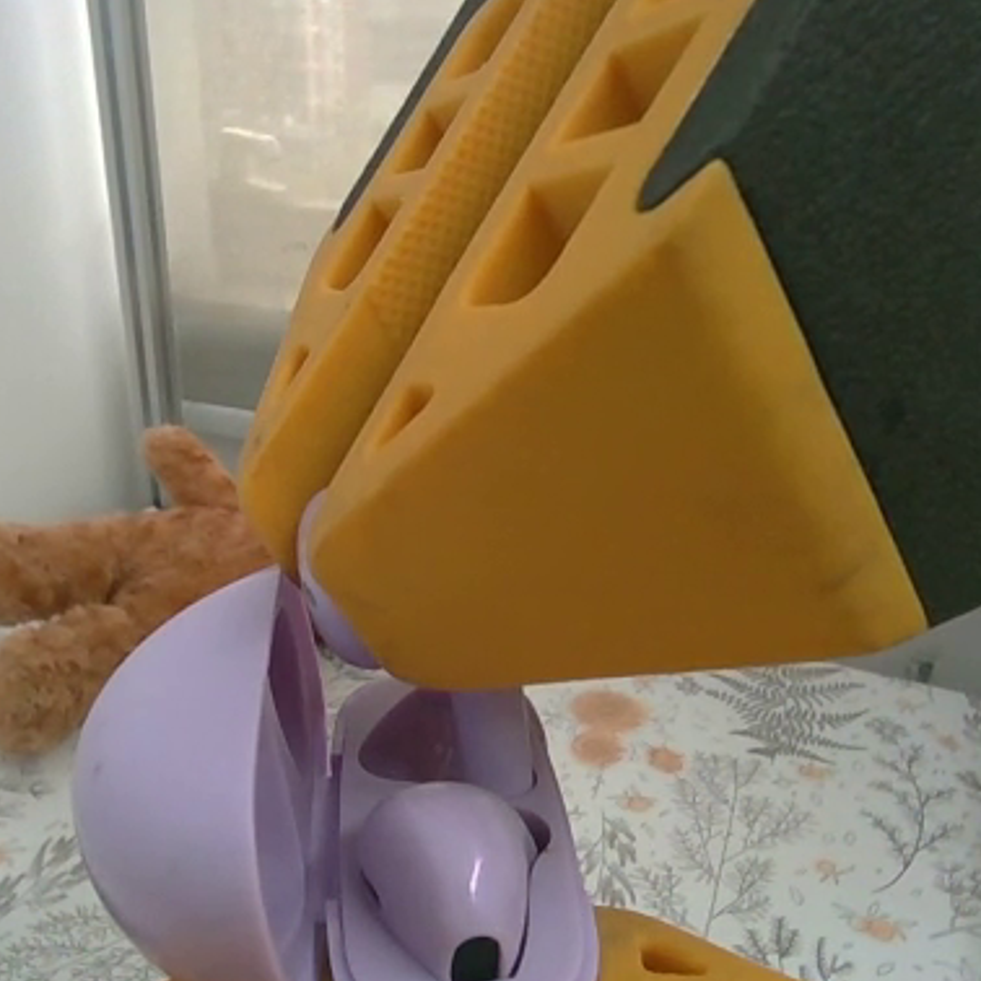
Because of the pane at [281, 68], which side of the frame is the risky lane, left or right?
left

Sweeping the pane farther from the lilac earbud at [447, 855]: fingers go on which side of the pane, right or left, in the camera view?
right

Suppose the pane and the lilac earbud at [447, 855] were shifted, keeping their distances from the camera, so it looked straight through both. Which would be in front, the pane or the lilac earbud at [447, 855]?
the lilac earbud

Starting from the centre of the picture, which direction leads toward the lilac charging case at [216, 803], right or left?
left

